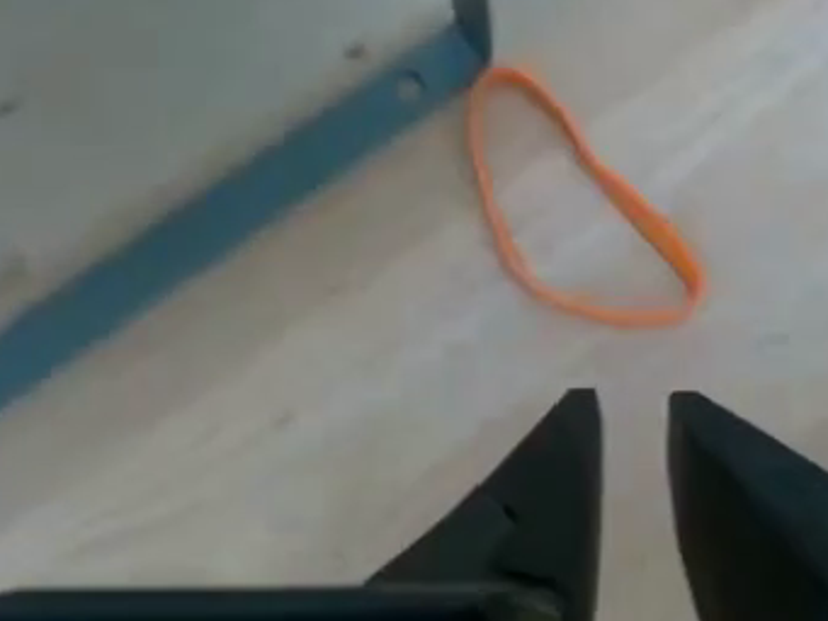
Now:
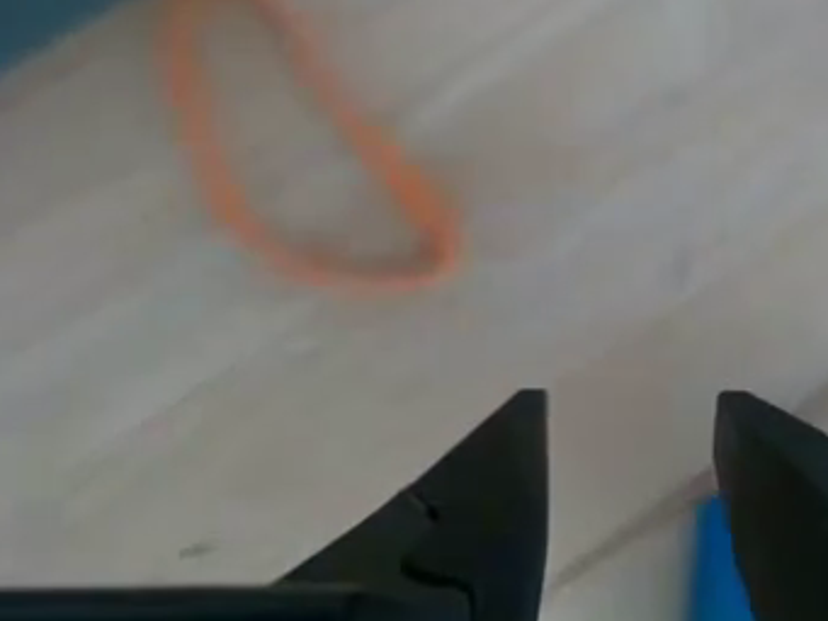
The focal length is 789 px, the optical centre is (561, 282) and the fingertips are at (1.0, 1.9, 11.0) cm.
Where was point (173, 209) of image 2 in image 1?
[473, 268]
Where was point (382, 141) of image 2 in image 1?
[638, 199]
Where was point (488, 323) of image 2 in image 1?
[741, 363]
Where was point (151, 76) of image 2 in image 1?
[457, 159]
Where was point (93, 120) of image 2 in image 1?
[413, 197]
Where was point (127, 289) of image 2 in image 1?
[433, 337]
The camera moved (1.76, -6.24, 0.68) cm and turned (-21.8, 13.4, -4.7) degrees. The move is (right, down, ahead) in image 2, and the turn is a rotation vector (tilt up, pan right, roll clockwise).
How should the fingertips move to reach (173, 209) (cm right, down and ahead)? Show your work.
Same point in image 1: (473, 268)
Lens distortion: small
Without the rotation = (473, 268) rotated by (21.8, -13.4, 4.7) degrees = (273, -79)
Shift in y = -79 - 209 = -288 px
Pixels from centre = -79 - 282 = -361 px
Depth = (focal length * move down - pixels from centre * move ahead) / shift = (789 * (-6.24) - (-361) * 0.68) / (-288) = (-4923.36 - (-245.48)) / (-288) = -4677.88 / (-288) = 16.2 cm
Right of the camera = (x - centre x) * depth / focal length = (173 - 561) * 16.2 / 789 = -8.0 cm
Down from the camera = (y - centre y) * depth / focal length = (209 - 282) * 16.2 / 789 = -1.5 cm
Offset = (right, down, depth) - fingertips = (-8.0, -1.5, 16.2) - (1.0, 1.9, 11.0) = (-9.0, -3.4, 5.2) cm
Between the fingers? no
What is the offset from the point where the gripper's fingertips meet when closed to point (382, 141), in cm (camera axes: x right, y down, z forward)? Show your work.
Same point in image 1: (638, 199)
Lens distortion: small
Without the rotation = (638, 199) rotated by (21.8, -13.4, 4.7) degrees = (469, -136)
Shift in y = -136 - 141 = -277 px
Pixels from centre = -136 - 282 = -418 px
Depth = (focal length * move down - pixels from centre * move ahead) / shift = (789 * (-6.24) - (-418) * 0.68) / (-277) = (-4923.36 - (-284.24)) / (-277) = -4639.12 / (-277) = 16.7 cm
Right of the camera = (x - centre x) * depth / focal length = (382 - 561) * 16.7 / 789 = -3.8 cm
Down from the camera = (y - centre y) * depth / focal length = (141 - 282) * 16.7 / 789 = -3.0 cm
Offset = (right, down, depth) - fingertips = (-3.8, -3.0, 16.7) - (1.0, 1.9, 11.0) = (-4.8, -4.9, 5.7) cm
Between the fingers? no
